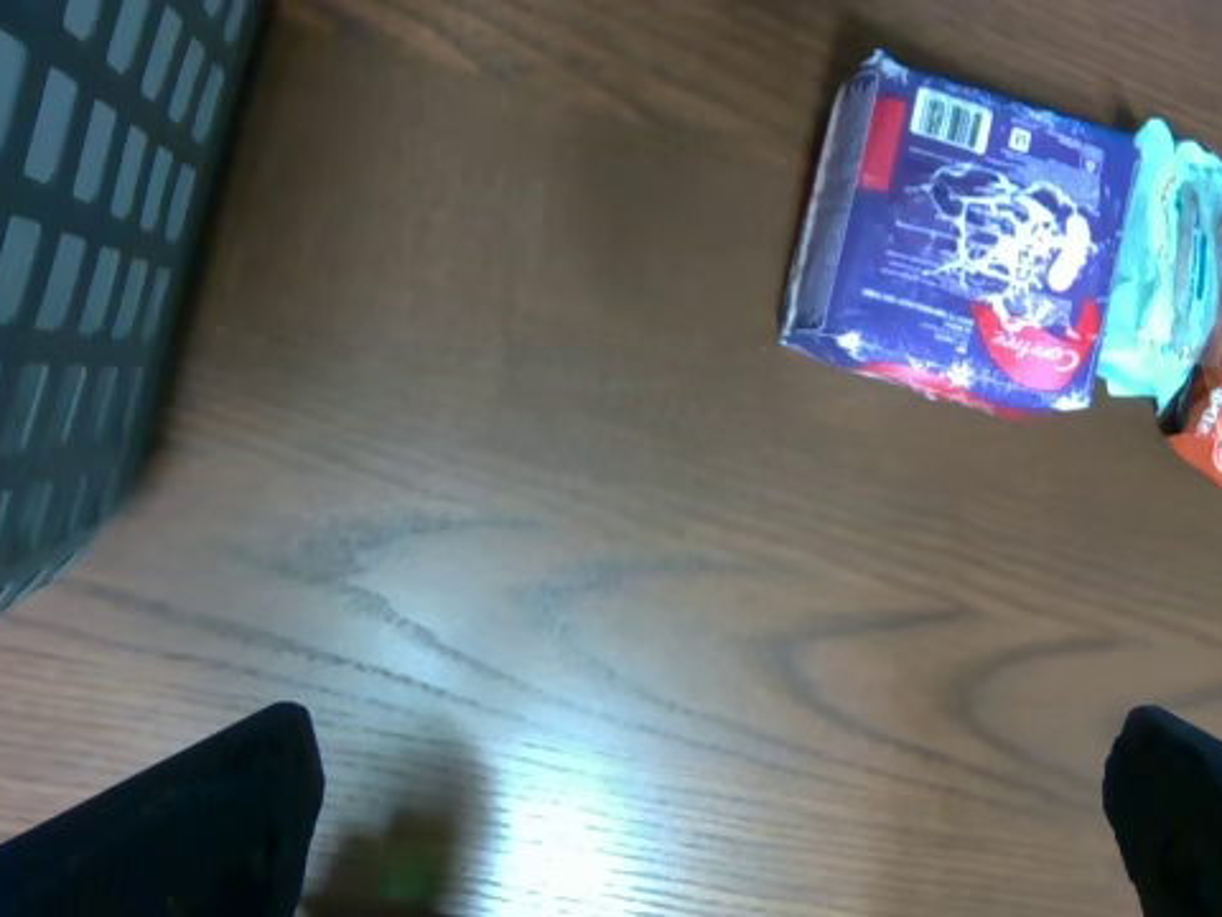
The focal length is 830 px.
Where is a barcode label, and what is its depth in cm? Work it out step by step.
Pixel: (950, 118)
Edges: (915, 109), (988, 131)
Size in pixels = √((988 − 915)² + (131 − 109)²) = 76 px
Real size ≈ 3.1 cm
Depth = focal length × real size / size in pixels = 830 × 3.1 / 76 = 33.9 cm
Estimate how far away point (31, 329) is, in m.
0.213
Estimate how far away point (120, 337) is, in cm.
26.7
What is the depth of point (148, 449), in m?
0.336
